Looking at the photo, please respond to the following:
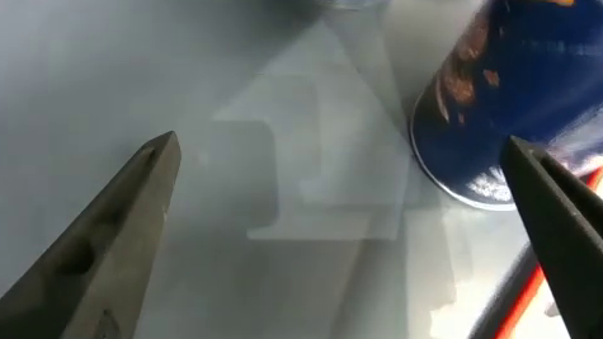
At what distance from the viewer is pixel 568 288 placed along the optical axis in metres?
0.093

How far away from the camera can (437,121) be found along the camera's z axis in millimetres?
152

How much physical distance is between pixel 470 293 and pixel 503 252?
0.89 inches

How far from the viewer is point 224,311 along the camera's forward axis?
6.02 inches

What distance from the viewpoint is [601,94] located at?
0.093 m

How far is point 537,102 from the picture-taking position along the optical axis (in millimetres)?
106

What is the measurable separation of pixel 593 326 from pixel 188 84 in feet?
0.548

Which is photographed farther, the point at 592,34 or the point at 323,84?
the point at 323,84

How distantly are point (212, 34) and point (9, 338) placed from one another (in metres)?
0.159

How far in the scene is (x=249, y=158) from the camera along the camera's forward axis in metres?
0.175

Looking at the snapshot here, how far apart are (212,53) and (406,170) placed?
10.3 centimetres

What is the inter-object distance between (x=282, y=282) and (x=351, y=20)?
128 mm

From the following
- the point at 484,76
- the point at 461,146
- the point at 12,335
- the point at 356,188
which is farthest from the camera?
the point at 356,188

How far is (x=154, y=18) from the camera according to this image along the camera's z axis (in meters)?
0.199

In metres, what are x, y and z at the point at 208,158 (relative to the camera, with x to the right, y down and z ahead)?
(-0.039, -0.005, 0.174)

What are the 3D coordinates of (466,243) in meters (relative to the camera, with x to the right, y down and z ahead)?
(0.066, 0.030, 0.165)

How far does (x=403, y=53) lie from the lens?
19.5 cm

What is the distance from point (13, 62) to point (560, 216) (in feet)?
0.724

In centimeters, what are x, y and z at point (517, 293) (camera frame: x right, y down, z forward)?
(8.5, 4.9, 16.0)

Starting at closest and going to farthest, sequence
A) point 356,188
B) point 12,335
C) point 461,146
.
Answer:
point 12,335 → point 461,146 → point 356,188

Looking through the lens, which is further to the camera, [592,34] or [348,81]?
[348,81]

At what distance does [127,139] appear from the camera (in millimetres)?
176

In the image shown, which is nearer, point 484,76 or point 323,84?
point 484,76
